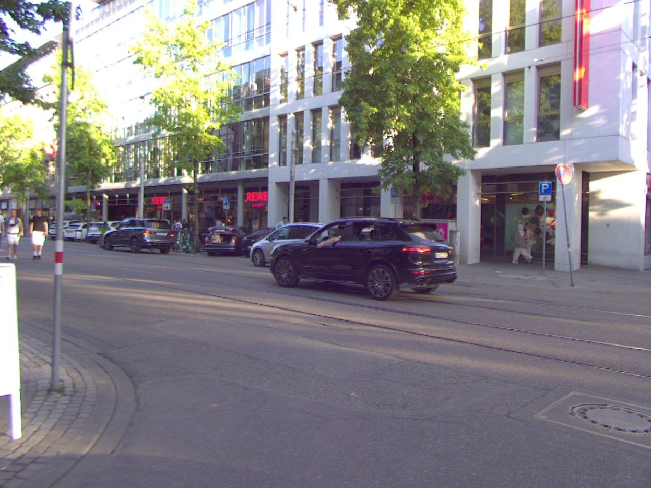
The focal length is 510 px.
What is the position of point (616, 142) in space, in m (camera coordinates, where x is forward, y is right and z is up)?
(17.68, 10.02, 3.38)

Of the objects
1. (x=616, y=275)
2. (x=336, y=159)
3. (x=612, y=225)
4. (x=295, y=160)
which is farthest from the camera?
(x=295, y=160)

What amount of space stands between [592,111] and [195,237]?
20189 millimetres

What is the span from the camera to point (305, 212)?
32.8 metres

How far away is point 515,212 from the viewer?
23.7m

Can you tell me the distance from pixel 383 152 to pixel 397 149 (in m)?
0.54

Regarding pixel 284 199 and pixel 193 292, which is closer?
pixel 193 292

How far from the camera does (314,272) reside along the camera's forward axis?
476 inches

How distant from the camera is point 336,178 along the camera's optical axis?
89.6 ft

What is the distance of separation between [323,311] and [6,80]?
5.95 meters

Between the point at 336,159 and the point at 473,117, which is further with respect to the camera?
the point at 336,159

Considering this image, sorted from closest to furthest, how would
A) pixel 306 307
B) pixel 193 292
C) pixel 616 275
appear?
pixel 306 307 < pixel 193 292 < pixel 616 275

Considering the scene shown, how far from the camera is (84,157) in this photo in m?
37.2

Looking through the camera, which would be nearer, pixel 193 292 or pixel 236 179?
pixel 193 292

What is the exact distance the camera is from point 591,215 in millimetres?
21290

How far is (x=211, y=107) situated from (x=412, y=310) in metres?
23.0

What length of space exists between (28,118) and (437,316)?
50572mm

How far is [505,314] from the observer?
9015mm

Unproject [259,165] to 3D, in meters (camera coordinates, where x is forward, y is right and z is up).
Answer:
(30.35, -3.92, 4.48)

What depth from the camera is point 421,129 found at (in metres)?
17.8

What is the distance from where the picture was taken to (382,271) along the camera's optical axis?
10858 millimetres

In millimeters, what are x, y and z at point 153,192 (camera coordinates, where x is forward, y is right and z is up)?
(45408, -15253, 4406)

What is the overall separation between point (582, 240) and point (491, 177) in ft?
16.0
